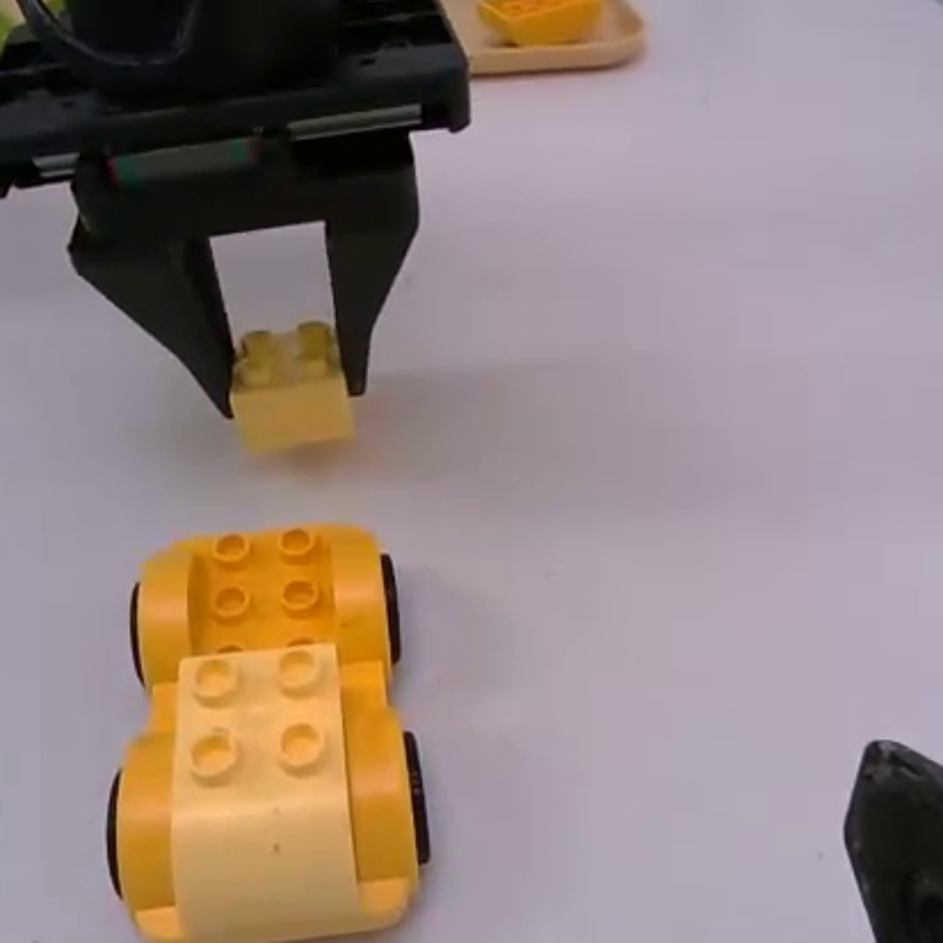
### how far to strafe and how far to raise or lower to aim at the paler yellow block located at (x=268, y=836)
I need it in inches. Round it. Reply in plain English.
1 inch to the left and 2 inches down.

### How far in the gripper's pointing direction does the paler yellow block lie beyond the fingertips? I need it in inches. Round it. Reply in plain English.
Around 2 inches to go.

